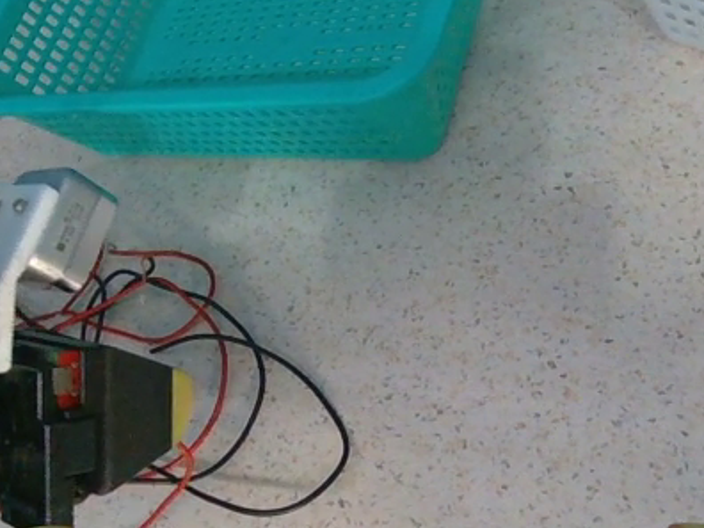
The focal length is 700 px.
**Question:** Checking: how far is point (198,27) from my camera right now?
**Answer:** roughly 557 mm

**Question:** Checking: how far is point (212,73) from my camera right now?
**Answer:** roughly 526 mm

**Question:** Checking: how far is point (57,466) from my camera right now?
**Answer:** roughly 234 mm

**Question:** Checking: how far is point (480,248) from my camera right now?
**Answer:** roughly 372 mm

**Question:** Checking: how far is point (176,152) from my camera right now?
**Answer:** roughly 485 mm

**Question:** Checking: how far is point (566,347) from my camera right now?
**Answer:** roughly 329 mm

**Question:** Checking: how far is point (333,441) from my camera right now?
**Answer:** roughly 357 mm

